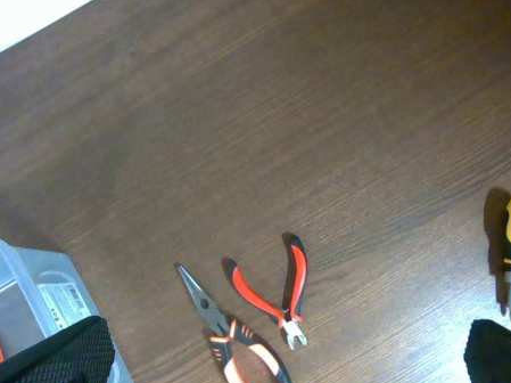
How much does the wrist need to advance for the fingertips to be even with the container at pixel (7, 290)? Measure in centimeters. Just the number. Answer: 23.6
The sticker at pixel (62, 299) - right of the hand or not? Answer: no
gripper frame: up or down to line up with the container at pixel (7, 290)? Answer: down
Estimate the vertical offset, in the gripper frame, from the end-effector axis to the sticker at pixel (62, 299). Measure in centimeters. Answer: down: 14.0
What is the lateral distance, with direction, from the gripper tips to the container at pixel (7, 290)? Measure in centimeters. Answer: left: 29.5
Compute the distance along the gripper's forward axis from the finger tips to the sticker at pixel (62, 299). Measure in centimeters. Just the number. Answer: 18.3
